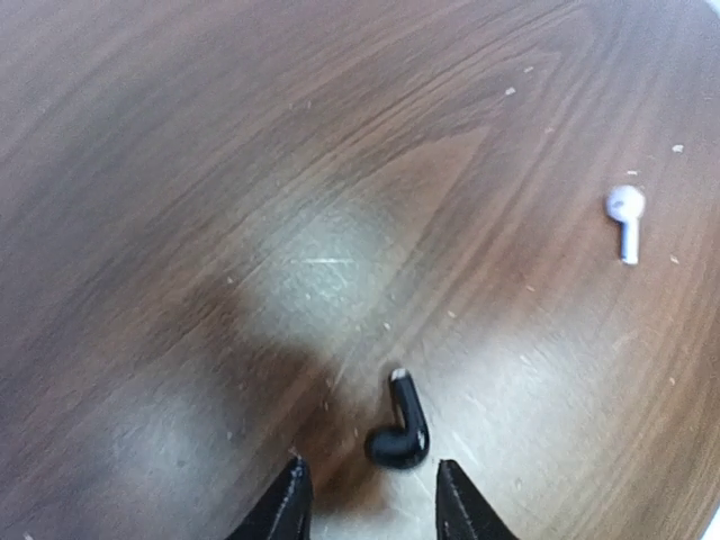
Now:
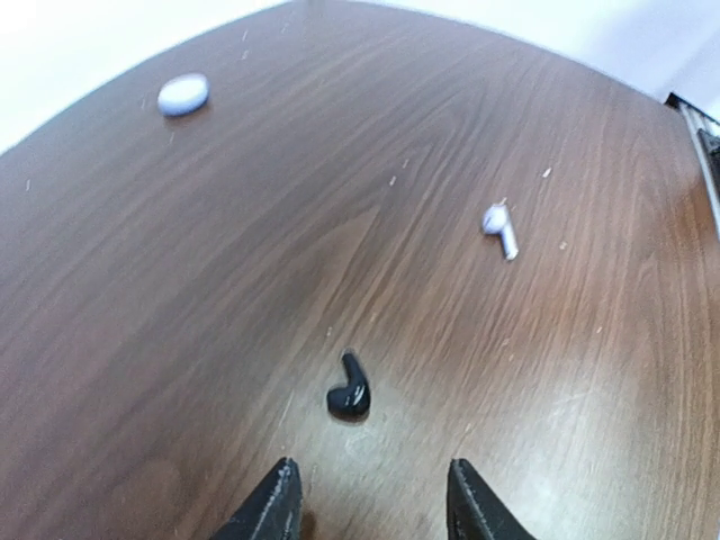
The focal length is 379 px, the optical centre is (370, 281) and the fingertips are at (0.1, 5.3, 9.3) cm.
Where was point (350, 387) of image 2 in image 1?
[407, 434]
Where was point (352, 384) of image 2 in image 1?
[410, 428]
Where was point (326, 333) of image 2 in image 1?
[384, 326]
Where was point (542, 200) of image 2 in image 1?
[668, 187]
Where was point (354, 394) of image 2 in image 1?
[414, 447]
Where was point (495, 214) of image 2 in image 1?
[630, 199]
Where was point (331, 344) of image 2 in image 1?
[387, 346]
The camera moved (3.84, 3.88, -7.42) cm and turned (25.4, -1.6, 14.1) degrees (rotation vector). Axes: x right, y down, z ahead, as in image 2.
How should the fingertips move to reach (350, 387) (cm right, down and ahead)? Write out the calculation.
Match in image 1: (407, 434)
Lens distortion: small
With the camera's turn undone = (407, 434) rotated by (-25.4, 1.6, -14.1) degrees = (508, 669)
Shift in y = 669 - 387 = 282 px
Pixels from centre = 669 - 281 = 388 px
Depth = (focal length * move down - pixels from centre * move ahead) / shift = (379 * 3.88 - 388 * (-7.42)) / 282 = (1470.52 - (-2878.96)) / 282 = 4349.48 / 282 = 15.4 cm
Right of the camera = (x - centre x) * depth / focal length = (350 - 370) * 15.4 / 379 = -0.8 cm
Down from the camera = (y - centre y) * depth / focal length = (387 - 281) * 15.4 / 379 = 4.3 cm
Offset = (right, down, depth) - fingertips = (-0.8, 4.3, 15.4) - (0.1, 5.3, 9.3) = (-0.9, -1.0, 6.1) cm
Between the fingers? no
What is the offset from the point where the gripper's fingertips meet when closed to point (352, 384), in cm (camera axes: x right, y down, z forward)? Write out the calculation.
Match in image 1: (410, 428)
Lens distortion: small
With the camera's turn undone = (410, 428) rotated by (-25.4, 1.6, -14.1) degrees = (509, 657)
Shift in y = 657 - 384 = 273 px
Pixels from centre = 657 - 281 = 376 px
Depth = (focal length * move down - pixels from centre * move ahead) / shift = (379 * 3.88 - 376 * (-7.42)) / 273 = (1470.52 - (-2789.92)) / 273 = 4260.44 / 273 = 15.6 cm
Right of the camera = (x - centre x) * depth / focal length = (352 - 370) * 15.6 / 379 = -0.7 cm
Down from the camera = (y - centre y) * depth / focal length = (384 - 281) * 15.6 / 379 = 4.2 cm
Offset = (right, down, depth) - fingertips = (-0.7, 4.2, 15.6) - (0.1, 5.3, 9.3) = (-0.8, -1.1, 6.3) cm
Between the fingers? no
